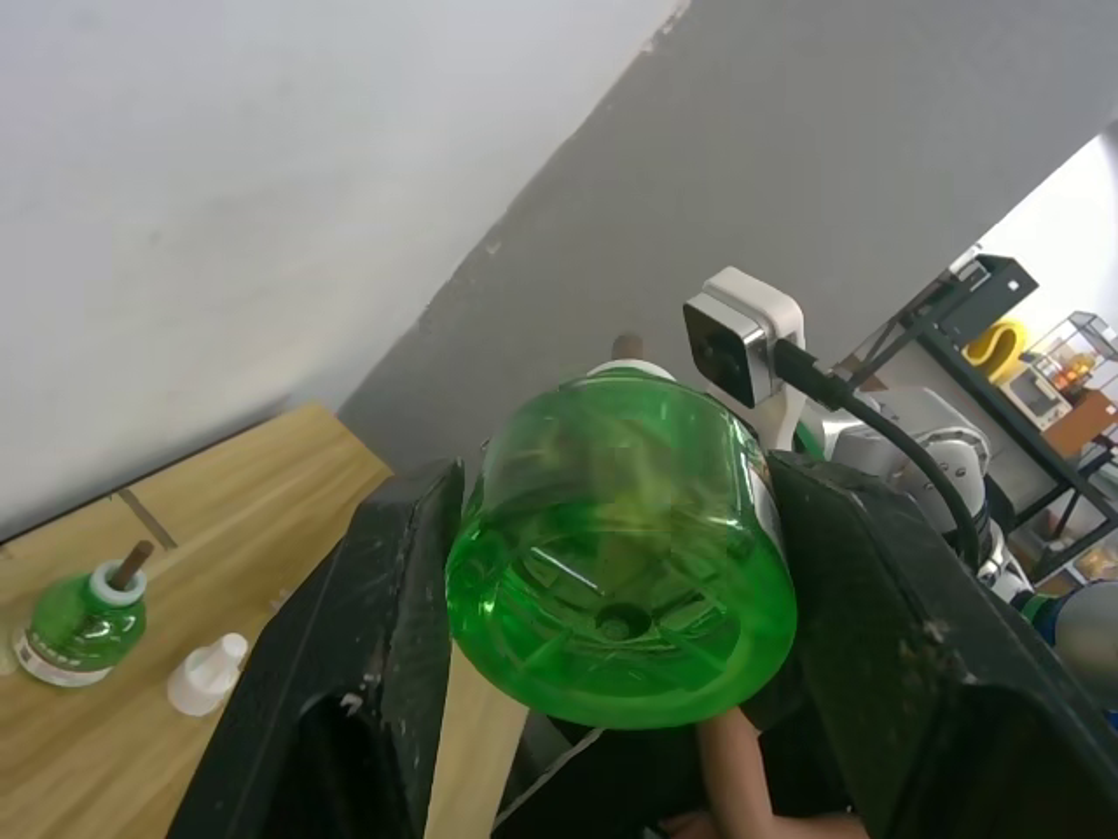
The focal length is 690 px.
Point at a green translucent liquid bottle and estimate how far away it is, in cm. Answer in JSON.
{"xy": [619, 586], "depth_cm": 8.5}
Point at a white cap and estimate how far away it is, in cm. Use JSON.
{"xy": [207, 673], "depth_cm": 32.4}
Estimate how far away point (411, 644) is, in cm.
6.9
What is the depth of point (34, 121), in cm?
19.2
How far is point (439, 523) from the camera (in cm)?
8.8
